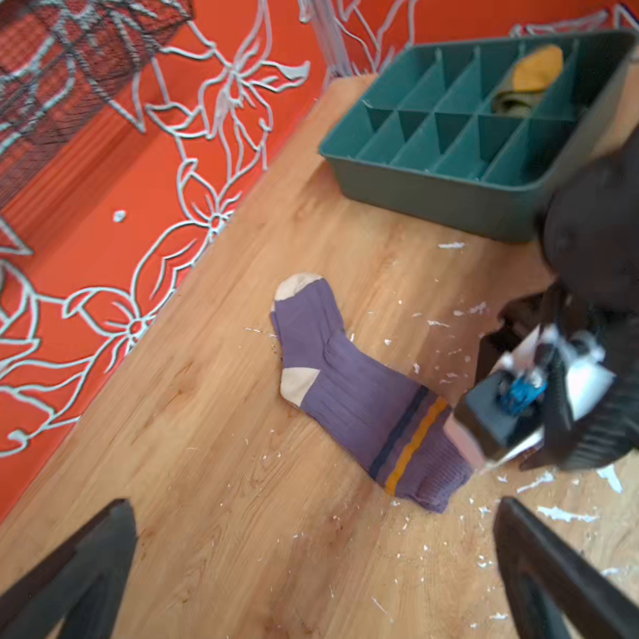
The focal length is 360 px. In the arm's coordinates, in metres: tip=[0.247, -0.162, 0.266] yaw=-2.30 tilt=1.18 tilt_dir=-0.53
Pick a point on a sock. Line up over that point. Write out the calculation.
Sock: at (351, 384)
Spot straight below the gripper: (451, 581)
Offset right in the image ≈ -0.063 m
Offset up in the image ≈ 0.164 m
Image right, in the arm's axes = (cos(yaw), sin(yaw)) = (cos(-2.30), sin(-2.30)) = (-0.666, -0.746)
Image up, in the arm's axes = (-sin(yaw), cos(yaw)) = (0.746, -0.666)
Move = offset right × image right + offset up × image up = -0.063 × (-0.666, -0.746) + 0.164 × (0.746, -0.666) = (0.164, -0.062) m
New position = tip + move = (0.247, -0.162) + (0.164, -0.062) = (0.411, -0.224) m
Length of the move = √(0.164² + (-0.062)²) = 0.175 m
Lined up before the move (within 0.02 m)? 0.175 ≥ 0.02, so no
